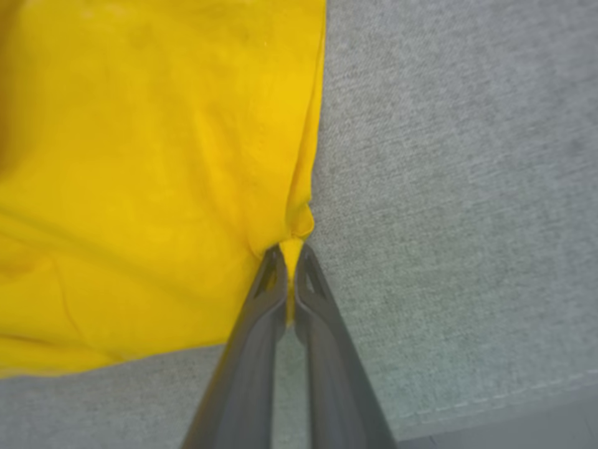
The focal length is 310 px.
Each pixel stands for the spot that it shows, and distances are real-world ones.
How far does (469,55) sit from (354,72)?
0.033m

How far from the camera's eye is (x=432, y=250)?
3.65 inches

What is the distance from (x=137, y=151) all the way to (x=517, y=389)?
14.2 centimetres

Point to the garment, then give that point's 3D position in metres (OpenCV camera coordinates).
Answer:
(129,156), at (-0.059, -0.024, 0.105)

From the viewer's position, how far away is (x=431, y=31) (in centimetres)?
9.4

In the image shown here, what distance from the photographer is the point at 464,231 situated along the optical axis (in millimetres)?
92

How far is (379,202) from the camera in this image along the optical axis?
0.307ft

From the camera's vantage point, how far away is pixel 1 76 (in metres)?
0.104

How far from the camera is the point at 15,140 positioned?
10.6 centimetres

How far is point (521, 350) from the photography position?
3.64 inches

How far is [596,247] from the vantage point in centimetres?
8.8

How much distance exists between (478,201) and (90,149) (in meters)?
0.128

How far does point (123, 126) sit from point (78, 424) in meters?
0.113

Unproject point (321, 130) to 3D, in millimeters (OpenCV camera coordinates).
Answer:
(7, -29, 96)

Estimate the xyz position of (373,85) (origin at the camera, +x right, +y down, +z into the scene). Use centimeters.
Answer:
(2.3, -4.2, 9.5)
